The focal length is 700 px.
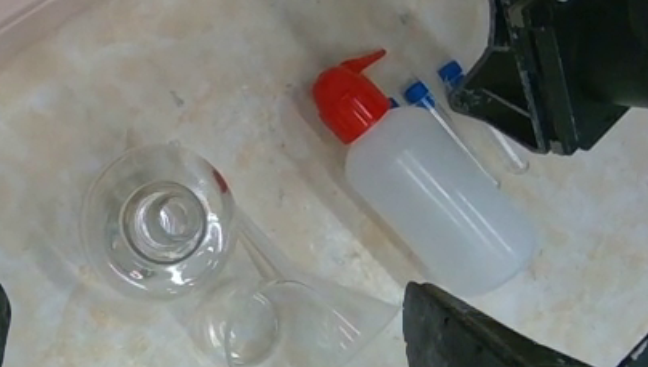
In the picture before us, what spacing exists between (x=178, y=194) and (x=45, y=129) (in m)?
0.101

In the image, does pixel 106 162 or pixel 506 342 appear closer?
pixel 506 342

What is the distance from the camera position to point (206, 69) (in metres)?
0.396

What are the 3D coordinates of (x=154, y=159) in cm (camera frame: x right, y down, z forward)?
(-9.0, -1.3, 36.1)

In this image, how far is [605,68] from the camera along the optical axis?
1.108ft

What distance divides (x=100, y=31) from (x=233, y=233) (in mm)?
137

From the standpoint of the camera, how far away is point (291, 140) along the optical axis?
41.2 centimetres

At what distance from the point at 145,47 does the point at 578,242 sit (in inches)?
11.94

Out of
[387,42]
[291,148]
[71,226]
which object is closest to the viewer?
[71,226]

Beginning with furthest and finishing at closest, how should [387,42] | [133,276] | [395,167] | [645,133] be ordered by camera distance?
1. [645,133]
2. [387,42]
3. [395,167]
4. [133,276]

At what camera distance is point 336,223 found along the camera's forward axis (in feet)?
1.370

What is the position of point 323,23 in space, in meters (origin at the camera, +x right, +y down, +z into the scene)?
(-0.002, -0.096, 0.427)

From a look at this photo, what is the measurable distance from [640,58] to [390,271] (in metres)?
0.176

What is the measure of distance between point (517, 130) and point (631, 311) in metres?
0.170

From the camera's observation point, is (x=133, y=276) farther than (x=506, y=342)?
Yes

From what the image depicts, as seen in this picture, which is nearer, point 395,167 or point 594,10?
point 594,10

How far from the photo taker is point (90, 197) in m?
0.355

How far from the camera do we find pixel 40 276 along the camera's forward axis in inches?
13.74

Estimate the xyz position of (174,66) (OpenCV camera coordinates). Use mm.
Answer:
(-86, -67, 389)

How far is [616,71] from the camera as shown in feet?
1.100

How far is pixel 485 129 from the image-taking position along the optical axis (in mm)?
464

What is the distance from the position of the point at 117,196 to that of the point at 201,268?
0.204 feet

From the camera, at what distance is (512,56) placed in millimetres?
377
